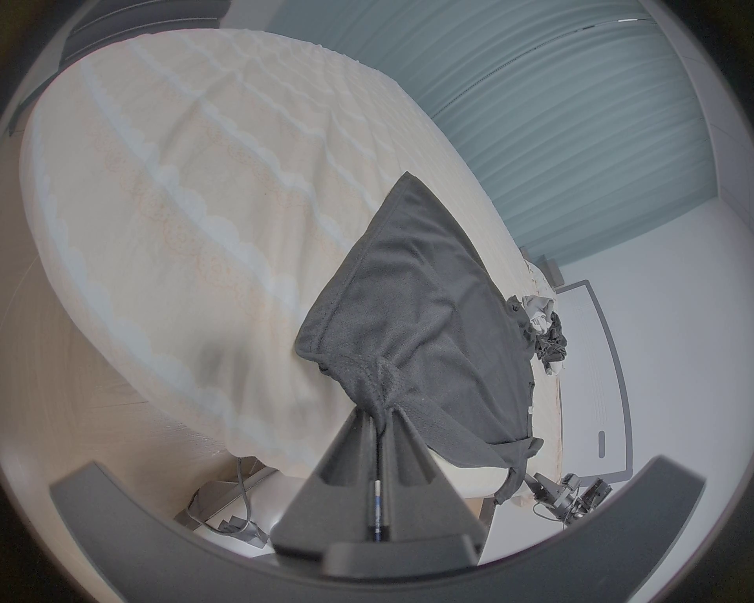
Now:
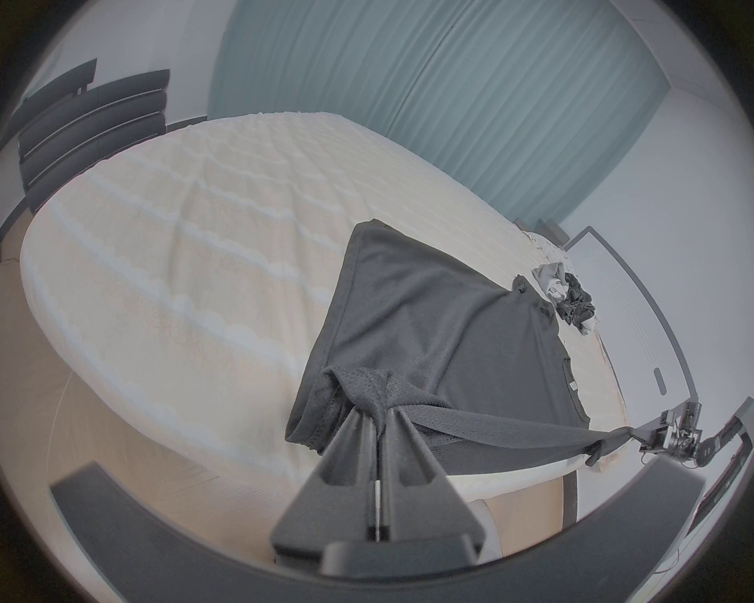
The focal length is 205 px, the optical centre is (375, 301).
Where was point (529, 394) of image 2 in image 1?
[495, 408]
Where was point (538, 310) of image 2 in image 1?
[522, 331]
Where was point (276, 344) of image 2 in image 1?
[259, 255]
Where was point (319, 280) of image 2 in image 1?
[330, 209]
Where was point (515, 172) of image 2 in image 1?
[539, 202]
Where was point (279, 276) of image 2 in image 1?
[288, 186]
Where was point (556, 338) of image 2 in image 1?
[528, 363]
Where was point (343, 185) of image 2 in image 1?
[381, 137]
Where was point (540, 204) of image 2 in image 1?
[550, 241]
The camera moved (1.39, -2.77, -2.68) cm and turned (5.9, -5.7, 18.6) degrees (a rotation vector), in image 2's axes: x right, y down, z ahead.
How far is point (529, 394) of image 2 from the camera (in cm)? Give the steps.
Match in image 1: (495, 408)
Lens distortion: too large to triangulate
Depth by eye ≈ 24.5 cm
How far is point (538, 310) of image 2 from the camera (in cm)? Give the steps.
Match in image 1: (522, 331)
Lens distortion: too large to triangulate
Depth by eye ≈ 45.3 cm
